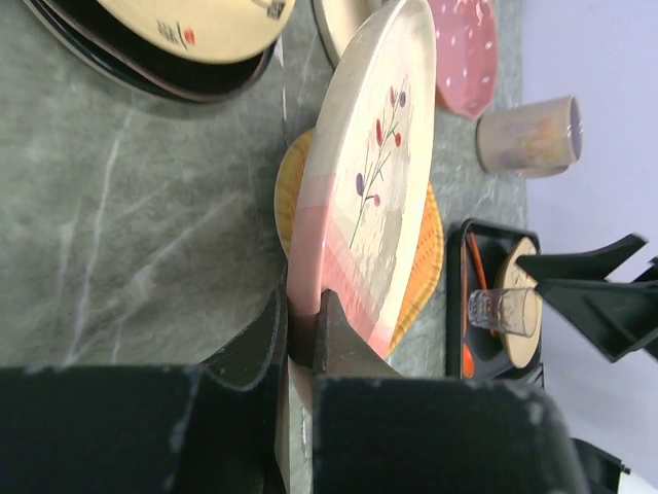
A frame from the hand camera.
Depth-wise, which is further back, the small tan plate near (196, 24) or the surface at (421, 260)?
Answer: the surface at (421, 260)
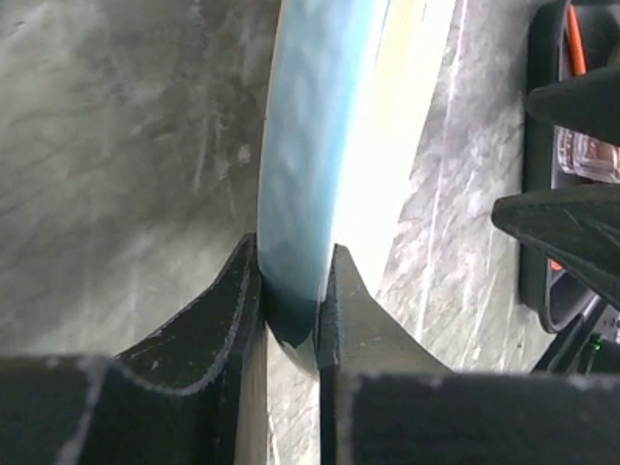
Depth-wise, which is further back, the surface at (453, 328) or the blue-and-cream plate near (363, 38)?
Answer: the surface at (453, 328)
